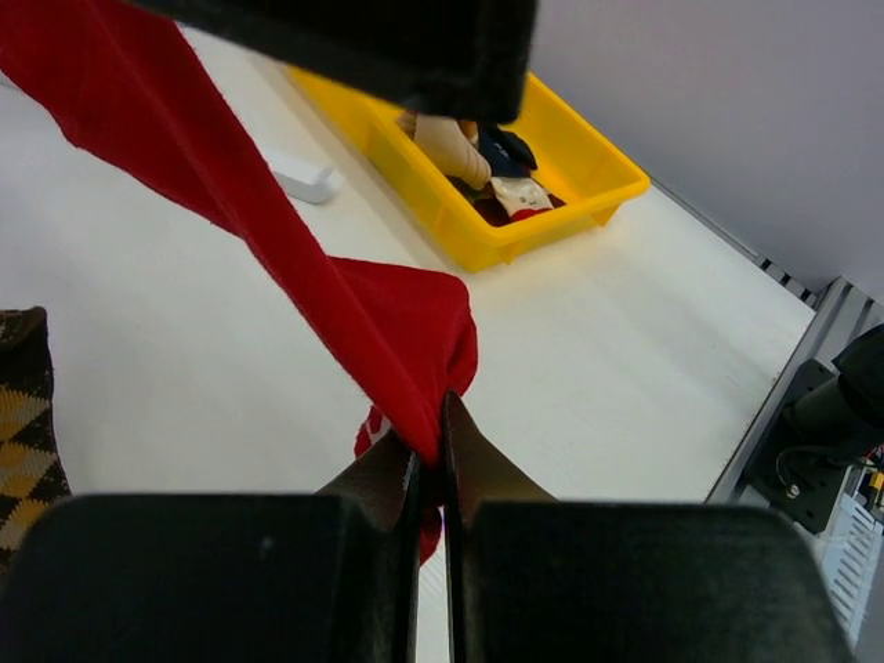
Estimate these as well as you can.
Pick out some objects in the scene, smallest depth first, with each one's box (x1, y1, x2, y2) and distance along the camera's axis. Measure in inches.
1. white plastic object: [261, 149, 343, 204], 18.4 in
2. beige cloth: [414, 115, 492, 191], 18.4 in
3. dark blue cloth: [478, 126, 537, 178], 22.5 in
4. yellow plastic bin: [291, 69, 649, 272], 23.8 in

